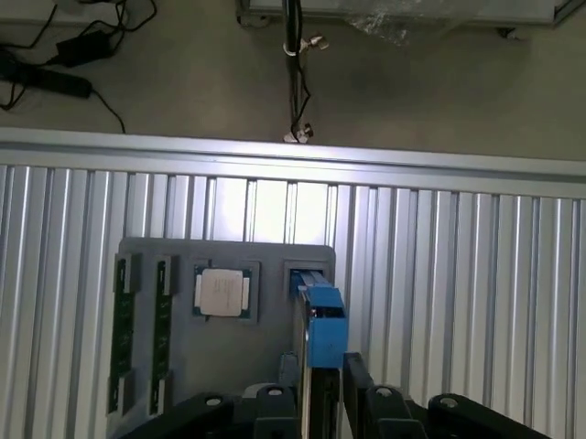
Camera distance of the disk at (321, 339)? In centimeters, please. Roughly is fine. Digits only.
18

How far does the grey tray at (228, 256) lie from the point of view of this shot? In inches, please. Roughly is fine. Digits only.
13

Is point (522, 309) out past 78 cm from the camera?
no

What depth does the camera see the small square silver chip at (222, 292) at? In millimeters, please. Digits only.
324

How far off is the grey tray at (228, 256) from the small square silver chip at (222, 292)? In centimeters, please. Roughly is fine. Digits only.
3

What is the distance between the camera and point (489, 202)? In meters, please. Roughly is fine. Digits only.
0.35

